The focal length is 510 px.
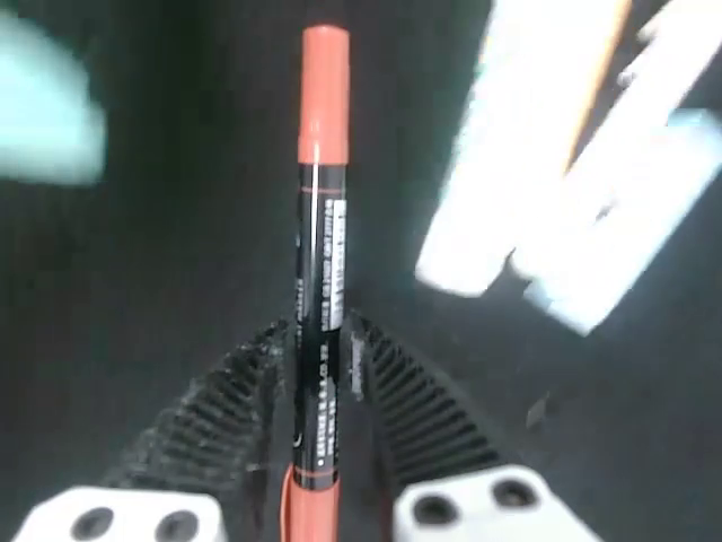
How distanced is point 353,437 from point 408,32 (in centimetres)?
11.8

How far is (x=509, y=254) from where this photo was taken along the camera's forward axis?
0.154m

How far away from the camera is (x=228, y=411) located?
9.9 centimetres

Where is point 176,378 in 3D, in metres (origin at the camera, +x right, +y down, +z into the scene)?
(-0.055, 0.035, 0.158)

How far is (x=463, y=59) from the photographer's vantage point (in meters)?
0.140

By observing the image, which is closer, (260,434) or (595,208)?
(260,434)

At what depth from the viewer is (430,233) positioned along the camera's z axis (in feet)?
0.497

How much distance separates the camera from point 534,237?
0.153 meters

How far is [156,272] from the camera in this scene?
0.149m

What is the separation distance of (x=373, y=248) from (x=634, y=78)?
0.087m

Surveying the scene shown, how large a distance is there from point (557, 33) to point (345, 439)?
0.132 metres

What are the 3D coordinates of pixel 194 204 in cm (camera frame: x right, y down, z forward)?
(-4.5, -1.7, 14.5)

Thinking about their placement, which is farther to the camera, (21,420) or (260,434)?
(21,420)

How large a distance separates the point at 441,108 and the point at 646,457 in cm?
13.8

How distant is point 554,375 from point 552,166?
0.067 meters

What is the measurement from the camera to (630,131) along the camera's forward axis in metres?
0.147

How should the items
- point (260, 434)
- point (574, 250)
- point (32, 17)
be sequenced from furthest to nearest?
point (574, 250), point (32, 17), point (260, 434)

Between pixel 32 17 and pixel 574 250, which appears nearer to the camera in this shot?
pixel 32 17

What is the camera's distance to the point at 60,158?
0.139 meters

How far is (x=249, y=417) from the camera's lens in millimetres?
97

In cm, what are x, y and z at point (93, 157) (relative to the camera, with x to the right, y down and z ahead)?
(-7.1, -2.9, 14.0)

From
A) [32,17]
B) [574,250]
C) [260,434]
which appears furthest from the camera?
[574,250]

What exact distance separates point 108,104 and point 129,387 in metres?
0.083
